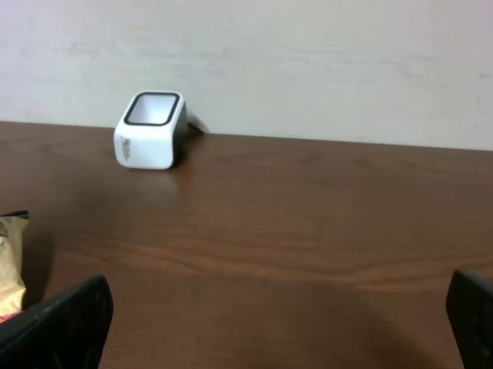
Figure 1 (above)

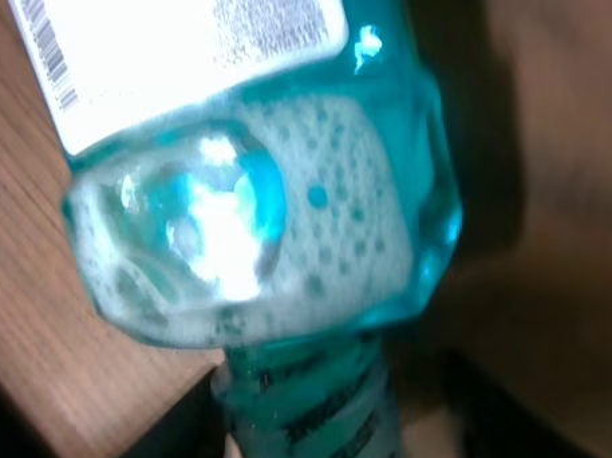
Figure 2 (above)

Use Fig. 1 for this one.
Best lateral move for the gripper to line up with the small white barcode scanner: left.
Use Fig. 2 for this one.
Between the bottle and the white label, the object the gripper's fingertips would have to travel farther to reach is the white label.
